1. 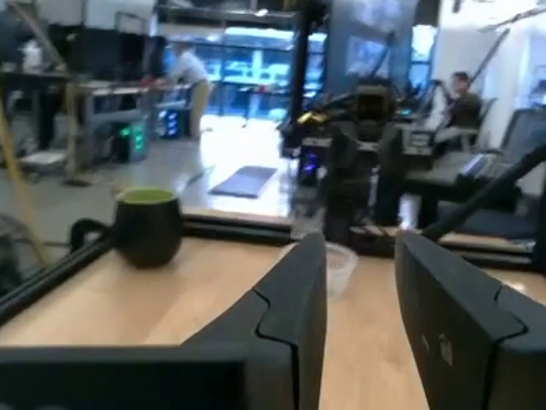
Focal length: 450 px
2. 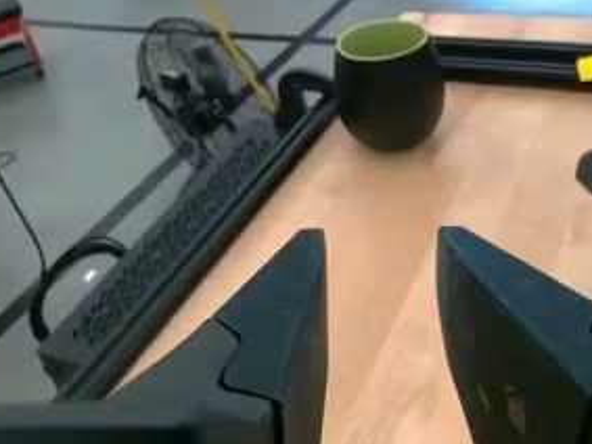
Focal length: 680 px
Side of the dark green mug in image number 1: left.
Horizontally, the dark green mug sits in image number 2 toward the right.
